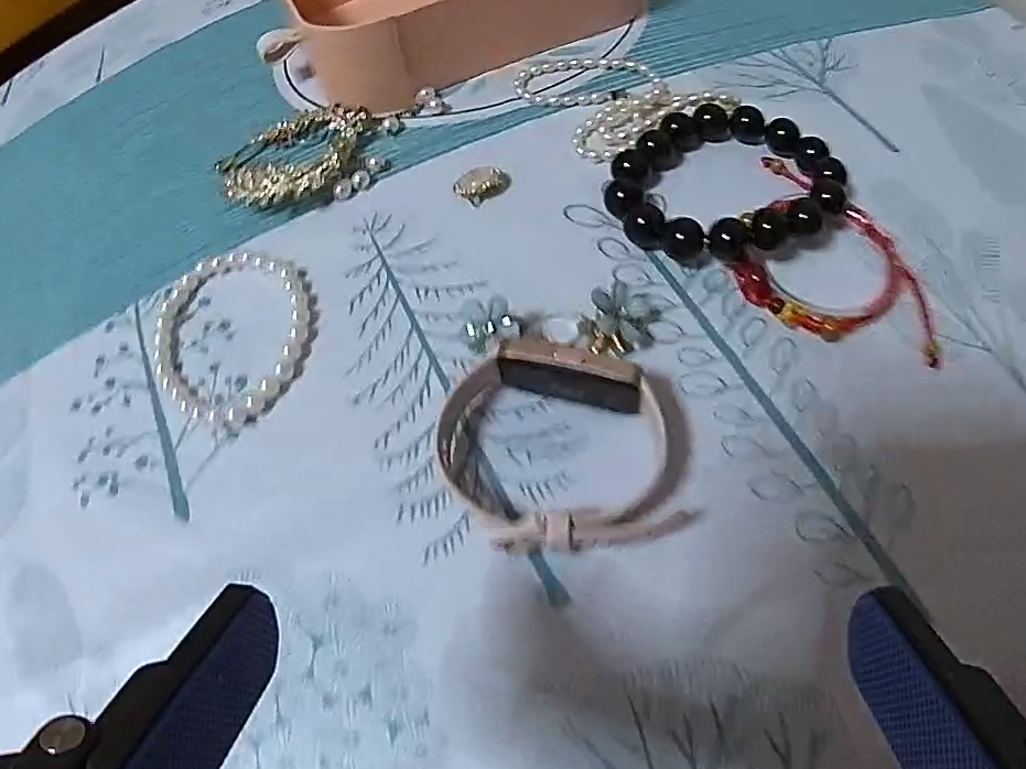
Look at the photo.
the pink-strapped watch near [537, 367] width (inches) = 3
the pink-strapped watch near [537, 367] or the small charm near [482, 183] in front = pink-strapped watch
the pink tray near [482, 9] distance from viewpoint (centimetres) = 26
